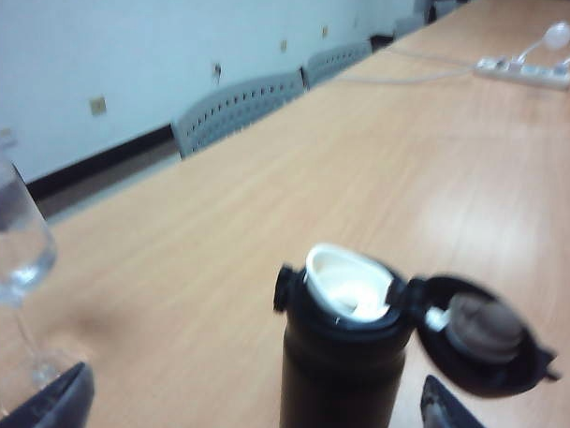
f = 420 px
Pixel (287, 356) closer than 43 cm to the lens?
Yes
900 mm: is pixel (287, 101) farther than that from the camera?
Yes
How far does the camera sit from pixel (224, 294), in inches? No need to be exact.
Approx. 19 in
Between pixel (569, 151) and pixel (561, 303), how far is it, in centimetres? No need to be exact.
Approx. 53 cm
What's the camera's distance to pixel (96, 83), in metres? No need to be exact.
Approx. 2.26 m
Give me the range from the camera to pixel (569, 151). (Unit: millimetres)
Approx. 882 mm
